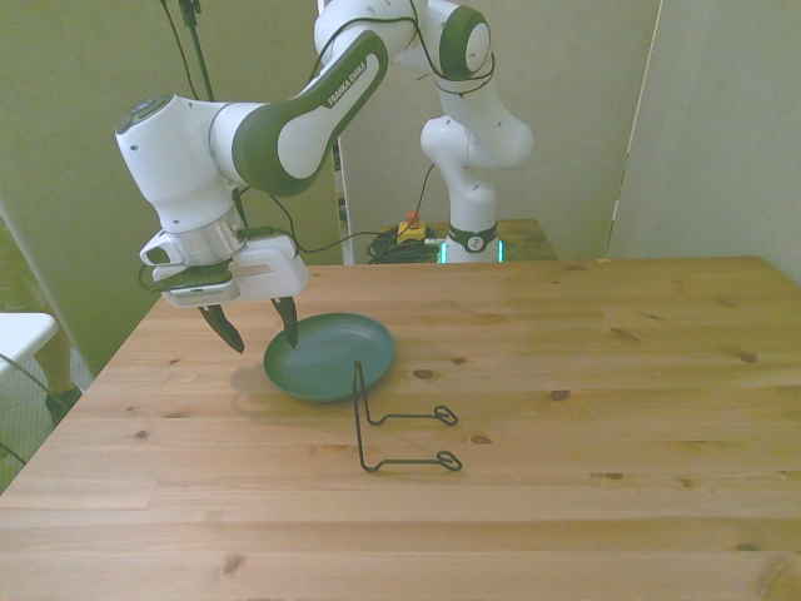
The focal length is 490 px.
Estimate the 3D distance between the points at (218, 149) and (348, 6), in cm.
25.9
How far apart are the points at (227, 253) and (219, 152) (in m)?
0.12
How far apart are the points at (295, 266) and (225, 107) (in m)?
0.20
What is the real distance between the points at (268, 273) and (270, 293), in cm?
3.2
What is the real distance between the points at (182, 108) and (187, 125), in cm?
1.9
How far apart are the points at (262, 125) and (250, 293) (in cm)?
22.3
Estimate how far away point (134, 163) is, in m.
0.51
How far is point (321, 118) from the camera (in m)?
0.54
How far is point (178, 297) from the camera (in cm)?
65.6
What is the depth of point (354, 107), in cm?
58.6
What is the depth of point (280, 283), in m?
0.62
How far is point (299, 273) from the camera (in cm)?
62.1
